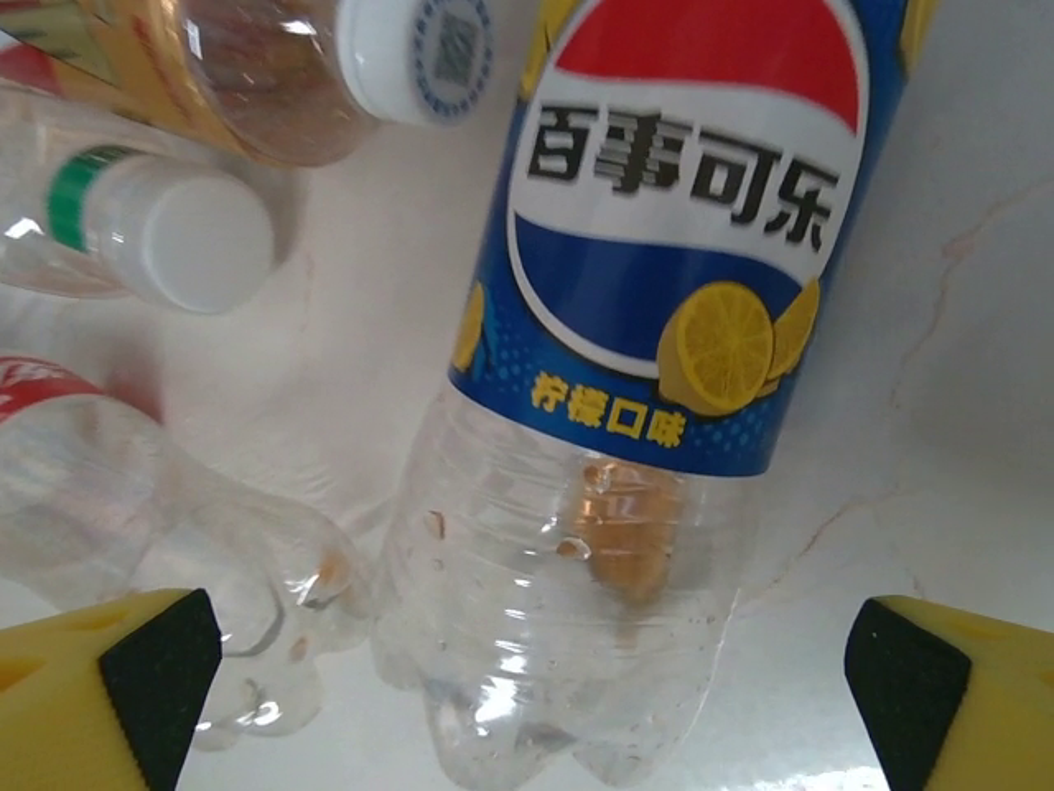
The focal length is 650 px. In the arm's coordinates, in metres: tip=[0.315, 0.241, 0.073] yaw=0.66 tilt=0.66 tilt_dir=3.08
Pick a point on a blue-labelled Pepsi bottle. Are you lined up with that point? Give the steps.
Blue-labelled Pepsi bottle: at (697, 139)
Going straight down, the gripper lands at: (545, 617)
Gap right in the picture ≈ 0.023 m
Gap up in the picture ≈ 0.066 m
Picture right, in the arm's axes = (cos(yaw), sin(yaw)) = (cos(0.66), sin(0.66)) = (0.790, 0.613)
Picture up, in the arm's axes = (-sin(yaw), cos(yaw)) = (-0.613, 0.790)
Move = gap right × picture right + gap up × picture up = 0.023 × (0.790, 0.613) + 0.066 × (-0.613, 0.790) = (-0.022, 0.066) m
Goal = tip + move = (0.315, 0.241) + (-0.022, 0.066) = (0.293, 0.307) m
Length of the move = √((-0.022)² + 0.066²) = 0.070 m
Lined up (within 0.02 m)? 0.070 ≥ 0.02, so no
